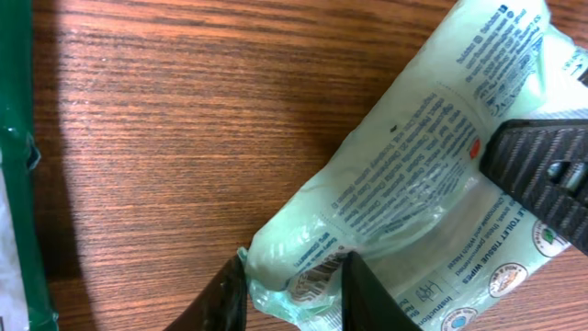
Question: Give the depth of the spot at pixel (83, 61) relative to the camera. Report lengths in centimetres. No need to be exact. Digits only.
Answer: 7

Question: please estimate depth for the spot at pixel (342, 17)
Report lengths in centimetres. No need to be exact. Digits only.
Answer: 8

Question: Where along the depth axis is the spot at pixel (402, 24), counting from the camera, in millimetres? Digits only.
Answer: 85

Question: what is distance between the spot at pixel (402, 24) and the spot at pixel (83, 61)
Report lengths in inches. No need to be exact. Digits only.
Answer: 3

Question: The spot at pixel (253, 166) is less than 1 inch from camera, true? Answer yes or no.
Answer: No.

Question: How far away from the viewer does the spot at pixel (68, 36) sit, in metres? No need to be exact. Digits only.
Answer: 0.07

